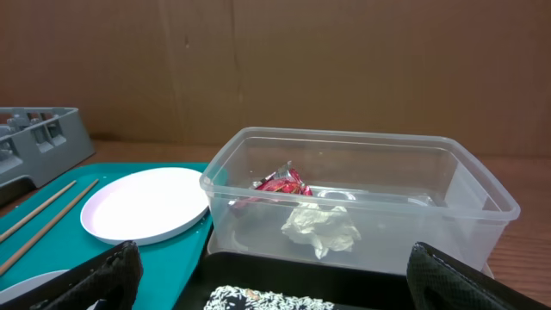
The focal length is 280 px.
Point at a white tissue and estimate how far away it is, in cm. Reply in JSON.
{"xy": [322, 228], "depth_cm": 29.4}
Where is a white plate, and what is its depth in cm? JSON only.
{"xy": [148, 206], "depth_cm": 42.5}
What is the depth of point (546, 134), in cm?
53.9
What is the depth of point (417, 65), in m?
0.522
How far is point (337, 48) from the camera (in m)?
0.530
